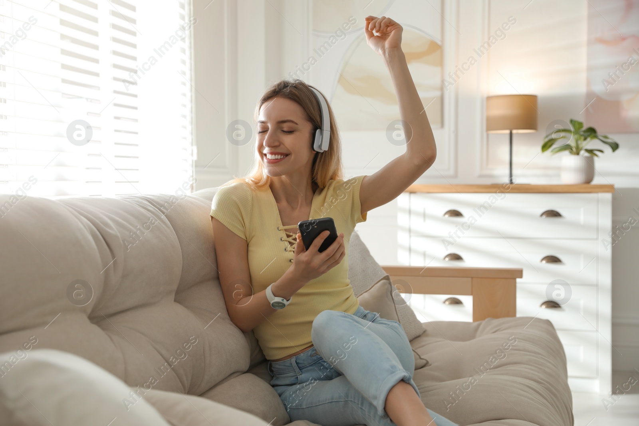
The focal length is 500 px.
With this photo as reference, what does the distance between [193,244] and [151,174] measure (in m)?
1.34

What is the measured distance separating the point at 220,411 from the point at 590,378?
8.23 feet

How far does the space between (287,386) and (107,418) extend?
0.78 metres

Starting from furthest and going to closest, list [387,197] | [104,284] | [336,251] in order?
[387,197]
[336,251]
[104,284]

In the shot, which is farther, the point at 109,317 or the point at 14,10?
the point at 14,10

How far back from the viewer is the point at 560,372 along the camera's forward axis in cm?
138

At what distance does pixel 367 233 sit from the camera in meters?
3.30

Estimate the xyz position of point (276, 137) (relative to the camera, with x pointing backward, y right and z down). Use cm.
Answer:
(-125, -11, -19)

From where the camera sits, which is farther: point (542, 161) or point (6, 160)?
point (542, 161)

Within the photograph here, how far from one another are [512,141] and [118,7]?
2170 mm

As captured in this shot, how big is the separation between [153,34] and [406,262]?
1700 millimetres

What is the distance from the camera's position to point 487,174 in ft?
10.1

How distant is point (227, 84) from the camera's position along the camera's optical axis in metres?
2.98

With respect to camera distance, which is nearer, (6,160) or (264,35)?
(6,160)

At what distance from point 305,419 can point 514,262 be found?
1814 mm

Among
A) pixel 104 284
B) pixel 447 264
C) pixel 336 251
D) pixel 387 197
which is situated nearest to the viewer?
pixel 104 284

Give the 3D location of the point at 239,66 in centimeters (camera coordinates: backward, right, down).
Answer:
(-313, -51, -92)

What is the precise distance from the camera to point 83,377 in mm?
375

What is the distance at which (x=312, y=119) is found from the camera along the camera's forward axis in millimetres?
1300

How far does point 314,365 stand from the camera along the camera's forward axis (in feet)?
3.53

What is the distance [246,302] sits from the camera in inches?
43.8

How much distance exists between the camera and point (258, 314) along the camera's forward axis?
109 centimetres

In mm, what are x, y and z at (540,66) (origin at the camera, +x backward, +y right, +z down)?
(-2963, 1315, -872)
